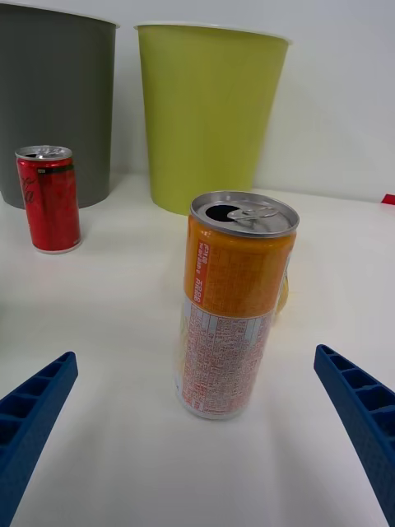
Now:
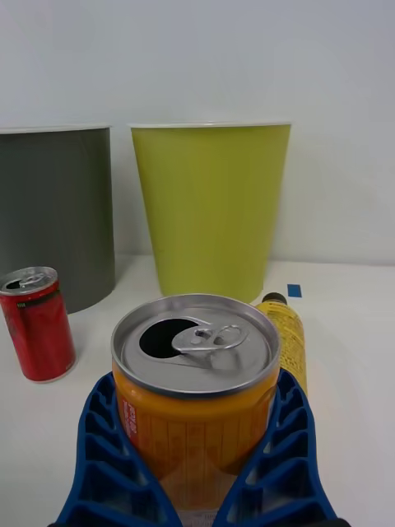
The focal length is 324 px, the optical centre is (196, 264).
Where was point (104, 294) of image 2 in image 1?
[100, 198]
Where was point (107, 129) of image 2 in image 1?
[114, 27]
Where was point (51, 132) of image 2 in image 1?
[68, 13]
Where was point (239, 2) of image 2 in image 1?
out of view
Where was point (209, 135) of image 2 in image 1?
[218, 38]
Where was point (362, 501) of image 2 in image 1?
[320, 332]
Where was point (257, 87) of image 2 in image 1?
[260, 10]
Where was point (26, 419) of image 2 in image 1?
[41, 275]
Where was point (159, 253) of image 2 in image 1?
[156, 160]
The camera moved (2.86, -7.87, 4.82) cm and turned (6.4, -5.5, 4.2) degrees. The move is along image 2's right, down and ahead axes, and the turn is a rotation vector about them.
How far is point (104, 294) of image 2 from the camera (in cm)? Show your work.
In image 1: (100, 198)
Lens distortion: small
Without the rotation = (100, 198) rotated by (-6.4, 5.5, -4.2) degrees = (131, 242)
Shift in y = 242 − 294 = -52 px
Pixels from centre = 242 − 264 = -22 px
Depth = (focal length × move down − pixels from centre × move ahead) ÷ shift = (324 × (-7.87) − (-22) × 4.82) ÷ (-52) = (-2549.88 − (-106.04)) ÷ (-52) = -2443.84 ÷ (-52) = 47.0 cm
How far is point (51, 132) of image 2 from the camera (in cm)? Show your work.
In image 1: (68, 13)
Lens distortion: small
Without the rotation = (68, 13) rotated by (-6.4, 5.5, -4.2) degrees = (96, 81)
Shift in y = 81 − 132 = -51 px
Pixels from centre = 81 − 264 = -183 px
Depth = (focal length × move down − pixels from centre × move ahead) ÷ shift = (324 × (-7.87) − (-183) × 4.82) ÷ (-51) = (-2549.88 − (-882.06)) ÷ (-51) = -1667.82 ÷ (-51) = 32.7 cm
